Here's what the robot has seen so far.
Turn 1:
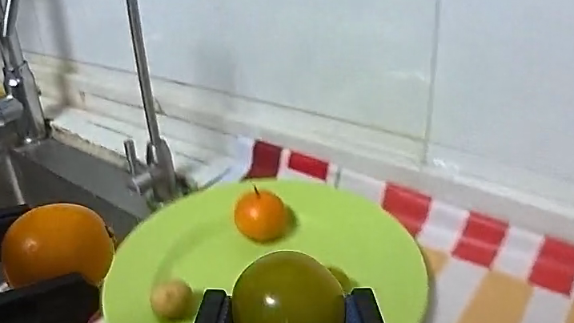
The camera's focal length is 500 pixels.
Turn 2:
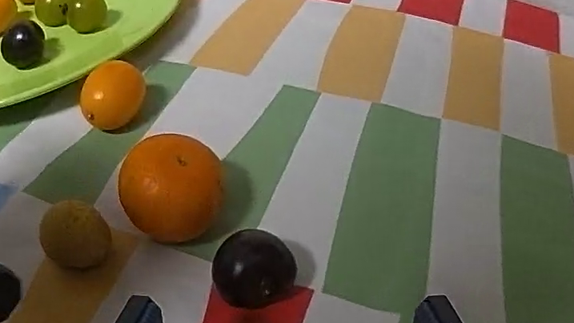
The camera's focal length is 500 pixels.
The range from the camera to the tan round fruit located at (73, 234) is 16.3 cm.
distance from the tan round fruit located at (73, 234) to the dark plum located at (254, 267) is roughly 6.6 cm
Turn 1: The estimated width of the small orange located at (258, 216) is 4.3 cm.
